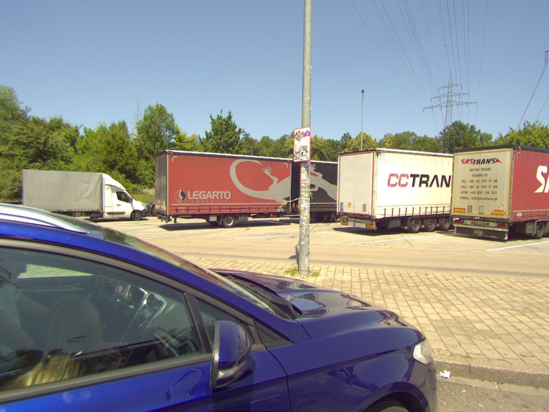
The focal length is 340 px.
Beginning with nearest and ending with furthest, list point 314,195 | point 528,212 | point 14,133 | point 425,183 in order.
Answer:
point 528,212
point 425,183
point 314,195
point 14,133

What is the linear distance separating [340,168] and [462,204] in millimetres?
5913

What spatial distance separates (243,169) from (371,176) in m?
7.25

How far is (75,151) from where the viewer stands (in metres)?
44.1

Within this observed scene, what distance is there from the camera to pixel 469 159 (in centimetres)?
1599

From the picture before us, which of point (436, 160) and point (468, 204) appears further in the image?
point (436, 160)

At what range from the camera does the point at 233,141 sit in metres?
44.7

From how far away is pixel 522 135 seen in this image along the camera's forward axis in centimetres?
3876

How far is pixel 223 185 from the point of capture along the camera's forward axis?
61.7ft

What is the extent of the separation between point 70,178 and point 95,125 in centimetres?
2592

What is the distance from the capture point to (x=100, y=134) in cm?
4119

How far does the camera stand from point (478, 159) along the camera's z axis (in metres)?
15.7

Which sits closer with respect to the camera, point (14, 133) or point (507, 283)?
point (507, 283)

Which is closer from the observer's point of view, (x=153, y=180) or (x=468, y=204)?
(x=468, y=204)

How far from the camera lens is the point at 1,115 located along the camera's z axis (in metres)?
38.9

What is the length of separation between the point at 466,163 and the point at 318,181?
28.9 feet

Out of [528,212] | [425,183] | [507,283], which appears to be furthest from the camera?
[425,183]

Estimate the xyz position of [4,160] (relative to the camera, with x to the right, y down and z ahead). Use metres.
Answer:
(-27.57, -4.43, 33.41)

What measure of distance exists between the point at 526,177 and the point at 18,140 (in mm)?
44441

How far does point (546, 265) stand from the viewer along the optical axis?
898 cm

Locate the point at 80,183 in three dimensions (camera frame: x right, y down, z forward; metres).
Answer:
(-12.42, -1.36, 21.14)

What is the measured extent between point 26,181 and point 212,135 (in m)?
25.3

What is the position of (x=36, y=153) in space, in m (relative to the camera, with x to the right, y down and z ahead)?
(-25.76, -5.47, 35.51)
